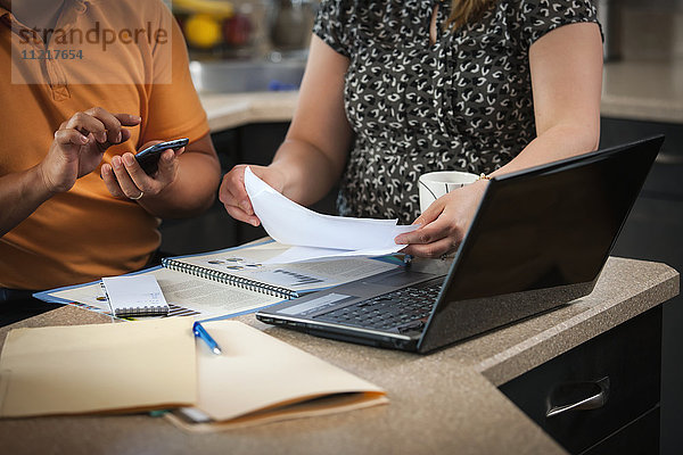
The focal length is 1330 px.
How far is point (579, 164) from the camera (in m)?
1.383
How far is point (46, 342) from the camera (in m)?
1.424
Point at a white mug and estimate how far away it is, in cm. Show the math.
Location: (441, 184)
Opposite edges: (420, 193), (476, 174)
Apparent size = sqrt((476 - 420)^2 + (193 - 174)^2) = 59 px
Physical size: about 7.8 cm
Distance = focal length * physical size / apparent size = 1330 * 7.8 / 59 = 175.8 cm
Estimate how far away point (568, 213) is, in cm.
142.9
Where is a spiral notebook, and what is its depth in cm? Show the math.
Location: (229, 281)
Opposite edges: (34, 295), (400, 264)
Apparent size = sqrt((400 - 34)^2 + (295 - 264)^2) = 367 px
Physical size: about 45.8 cm
Distance = focal length * physical size / apparent size = 1330 * 45.8 / 367 = 166.0 cm
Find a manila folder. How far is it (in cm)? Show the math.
Location: (266, 382)
Opposite edges: (198, 378), (385, 394)
Apparent size = sqrt((385 - 198)^2 + (394 - 378)^2) = 188 px
Physical size: about 18.4 cm
Distance = focal length * physical size / apparent size = 1330 * 18.4 / 188 = 130.2 cm
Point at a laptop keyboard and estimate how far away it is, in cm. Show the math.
Location: (388, 309)
Opposite edges: (313, 317), (435, 300)
Apparent size = sqrt((435 - 313)^2 + (317 - 300)^2) = 123 px
Physical size: about 13.6 cm
Distance = focal length * physical size / apparent size = 1330 * 13.6 / 123 = 147.1 cm
